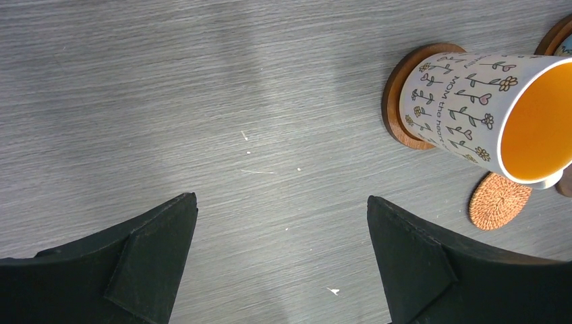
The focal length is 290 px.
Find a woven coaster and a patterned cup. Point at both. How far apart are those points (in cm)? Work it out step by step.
Woven coaster: pixel (499, 199), depth ≈ 38.8 cm
Patterned cup: pixel (485, 107), depth ≈ 19.6 cm
Gap across the image ≈ 17.4 cm
Depth gap = 38.8 − 19.6 = 19.2 cm
Distance = √(gap across the image² + depth gap²) = √(17.4² + 19.2²) = 25.9 cm
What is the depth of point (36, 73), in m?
0.221
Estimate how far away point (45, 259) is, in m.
0.063
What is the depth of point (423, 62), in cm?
27.3
